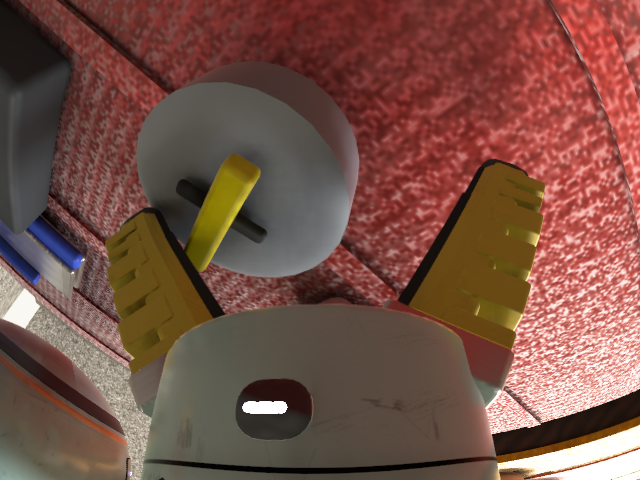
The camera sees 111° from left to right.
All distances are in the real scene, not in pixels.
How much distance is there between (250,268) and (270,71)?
2.84 inches

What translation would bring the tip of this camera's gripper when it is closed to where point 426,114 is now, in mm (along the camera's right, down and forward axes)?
(48, -47, 17)

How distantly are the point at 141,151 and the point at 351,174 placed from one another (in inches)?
2.86

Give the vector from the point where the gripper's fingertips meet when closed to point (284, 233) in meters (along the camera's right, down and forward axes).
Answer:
(-0.011, 0.008, -0.010)

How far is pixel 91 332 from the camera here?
0.485 metres

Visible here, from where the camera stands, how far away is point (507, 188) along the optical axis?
0.279ft

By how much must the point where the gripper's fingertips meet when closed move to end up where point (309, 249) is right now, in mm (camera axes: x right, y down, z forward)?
(-3, 13, -7)

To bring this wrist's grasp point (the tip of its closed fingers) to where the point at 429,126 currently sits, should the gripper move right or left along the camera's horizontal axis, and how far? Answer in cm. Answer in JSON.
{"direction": "right", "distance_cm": 5.1}

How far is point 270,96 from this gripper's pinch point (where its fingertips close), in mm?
48

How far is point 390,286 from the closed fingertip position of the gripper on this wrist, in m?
0.111

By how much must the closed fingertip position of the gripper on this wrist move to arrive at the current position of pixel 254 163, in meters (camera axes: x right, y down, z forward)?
(-0.018, -0.012, -0.026)

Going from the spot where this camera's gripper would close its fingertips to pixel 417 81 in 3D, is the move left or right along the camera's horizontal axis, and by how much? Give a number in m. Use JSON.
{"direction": "right", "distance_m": 0.042}

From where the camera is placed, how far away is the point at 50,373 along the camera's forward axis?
0.791ft

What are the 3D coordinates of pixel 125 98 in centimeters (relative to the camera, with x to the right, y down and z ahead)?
(-11.5, -8.3, 15.8)

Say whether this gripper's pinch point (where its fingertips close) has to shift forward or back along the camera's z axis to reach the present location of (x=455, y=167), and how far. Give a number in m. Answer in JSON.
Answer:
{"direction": "forward", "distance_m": 0.031}

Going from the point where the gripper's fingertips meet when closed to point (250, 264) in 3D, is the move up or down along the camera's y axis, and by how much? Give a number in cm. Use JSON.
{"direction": "down", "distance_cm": 1.9}

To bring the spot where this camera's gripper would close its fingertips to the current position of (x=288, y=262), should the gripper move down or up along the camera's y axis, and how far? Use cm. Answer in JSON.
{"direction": "down", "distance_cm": 1.8}

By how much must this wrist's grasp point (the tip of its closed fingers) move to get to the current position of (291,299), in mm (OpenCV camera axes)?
(-21, 56, 133)

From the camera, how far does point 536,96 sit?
4.49 inches

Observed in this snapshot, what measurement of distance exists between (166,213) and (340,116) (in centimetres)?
7.2
